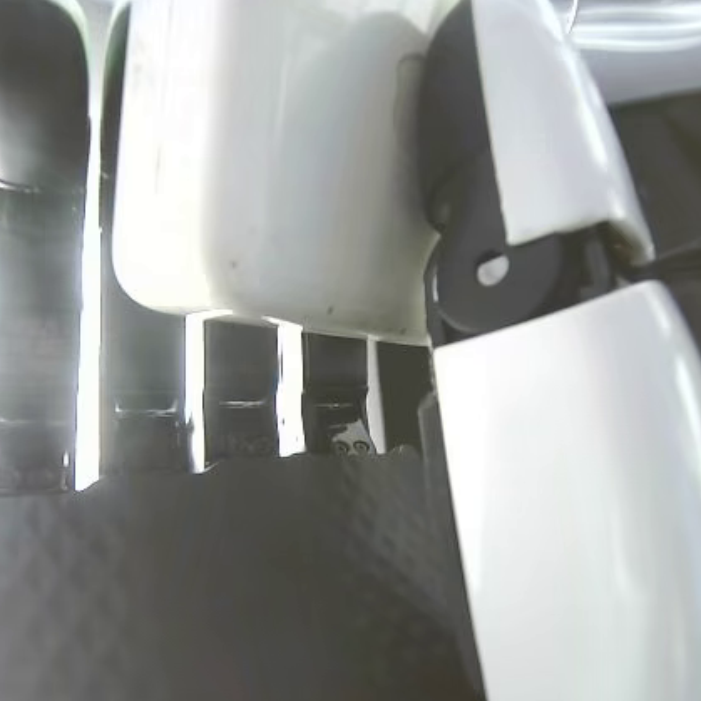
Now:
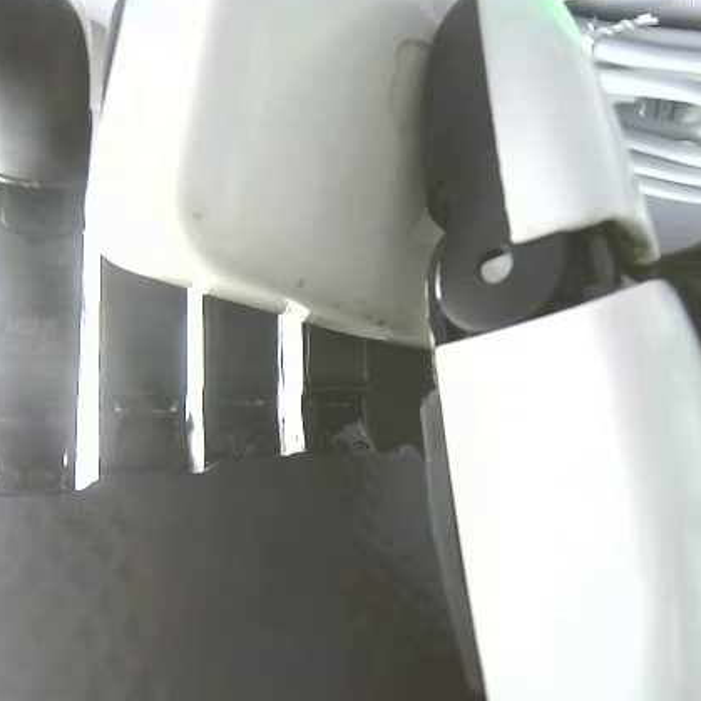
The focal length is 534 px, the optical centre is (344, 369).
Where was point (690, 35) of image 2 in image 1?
out of view
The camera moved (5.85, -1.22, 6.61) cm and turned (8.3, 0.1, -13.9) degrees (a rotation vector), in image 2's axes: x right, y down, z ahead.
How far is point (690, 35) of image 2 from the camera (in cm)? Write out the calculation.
Match in image 1: out of view, so can't triangulate
Depth ~ 17.0 cm
